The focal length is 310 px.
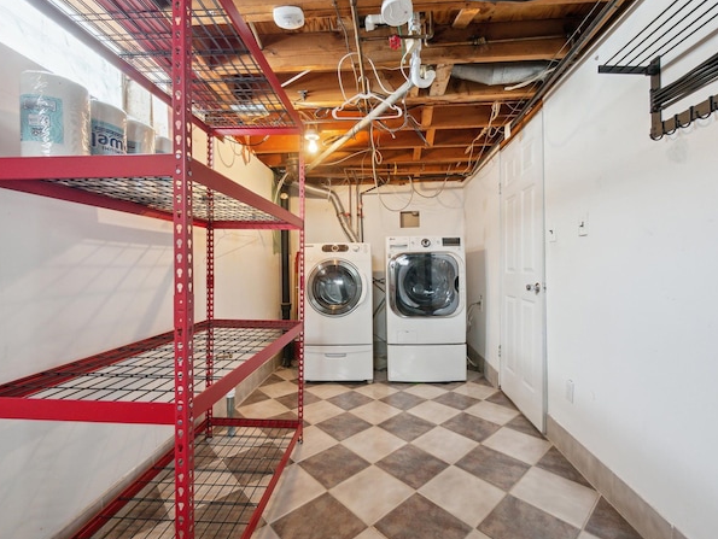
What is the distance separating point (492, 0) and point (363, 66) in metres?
0.70

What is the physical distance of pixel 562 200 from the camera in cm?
170

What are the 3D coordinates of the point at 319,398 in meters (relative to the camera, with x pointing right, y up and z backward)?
(-0.32, -1.05, -2.53)

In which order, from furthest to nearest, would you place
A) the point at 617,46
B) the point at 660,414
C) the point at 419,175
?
1. the point at 419,175
2. the point at 617,46
3. the point at 660,414

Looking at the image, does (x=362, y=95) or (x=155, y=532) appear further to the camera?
(x=362, y=95)

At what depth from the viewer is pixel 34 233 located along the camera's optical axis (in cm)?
108

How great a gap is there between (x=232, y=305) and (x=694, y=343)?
255 centimetres

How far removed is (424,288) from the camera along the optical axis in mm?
2978

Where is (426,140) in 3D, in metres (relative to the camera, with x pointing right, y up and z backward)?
(0.57, 1.08, -2.65)

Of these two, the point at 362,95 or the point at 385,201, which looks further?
the point at 385,201

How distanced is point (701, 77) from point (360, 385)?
107 inches

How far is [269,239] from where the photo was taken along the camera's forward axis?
130 inches

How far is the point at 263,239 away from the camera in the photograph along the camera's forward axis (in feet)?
10.2

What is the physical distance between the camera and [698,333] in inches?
38.1

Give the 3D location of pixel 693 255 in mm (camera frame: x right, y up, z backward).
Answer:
(1081, 46, -983)

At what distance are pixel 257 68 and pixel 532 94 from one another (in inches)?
66.3

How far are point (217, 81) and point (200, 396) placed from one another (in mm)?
1235

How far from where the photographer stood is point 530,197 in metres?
2.08

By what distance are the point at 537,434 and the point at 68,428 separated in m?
2.33

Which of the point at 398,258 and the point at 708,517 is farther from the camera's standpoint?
the point at 398,258

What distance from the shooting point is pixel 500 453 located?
1706mm

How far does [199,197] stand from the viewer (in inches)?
52.4

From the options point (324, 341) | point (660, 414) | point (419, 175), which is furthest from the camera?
point (419, 175)
